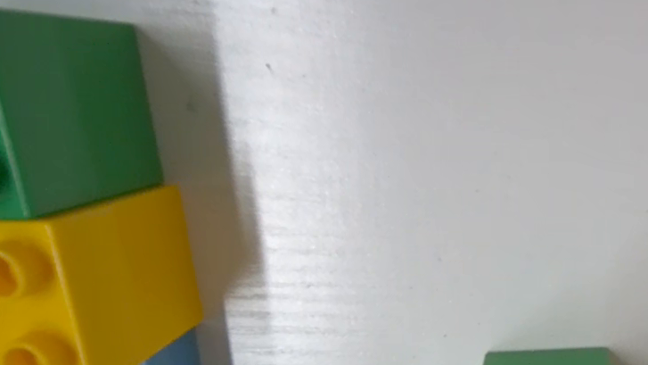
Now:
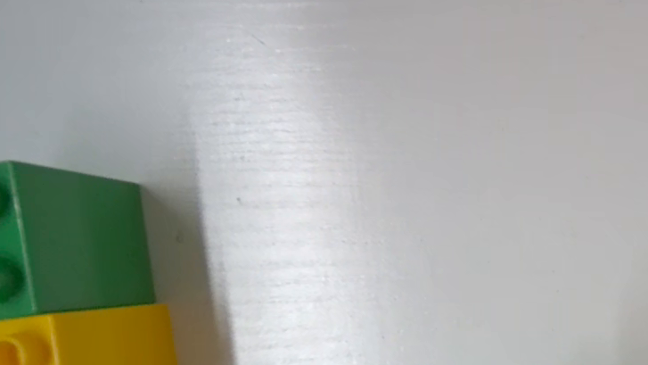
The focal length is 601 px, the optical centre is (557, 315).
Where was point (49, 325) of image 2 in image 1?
[47, 235]
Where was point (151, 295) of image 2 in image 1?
[157, 175]
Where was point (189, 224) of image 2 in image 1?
[203, 89]
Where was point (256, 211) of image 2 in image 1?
[292, 87]
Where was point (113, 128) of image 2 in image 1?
out of view
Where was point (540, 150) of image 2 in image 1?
out of view
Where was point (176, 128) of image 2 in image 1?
out of view
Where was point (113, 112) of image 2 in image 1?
out of view
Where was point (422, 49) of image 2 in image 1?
out of view
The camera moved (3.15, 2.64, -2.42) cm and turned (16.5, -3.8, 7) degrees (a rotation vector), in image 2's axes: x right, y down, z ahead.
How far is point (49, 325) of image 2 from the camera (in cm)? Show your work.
Match in image 1: (47, 235)
Lens distortion: small
Without the rotation = (47, 235) rotated by (-16.5, 3.8, -7) degrees = (109, 467)
Shift in y = 467 - 325 = 142 px
Pixels from centre = 467 - 315 = 152 px
Depth = (focal length * move down - pixels from centre * move ahead) / shift = (601 * 2.64 - 152 * (-2.42)) / 142 = (1586.64 - (-367.84)) / 142 = 1954.48 / 142 = 13.8 cm
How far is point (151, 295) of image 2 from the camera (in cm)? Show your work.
Match in image 1: (157, 175)
Lens distortion: small, but non-square pixels can throw off triangulation
Depth by eye ≈ 16.6 cm
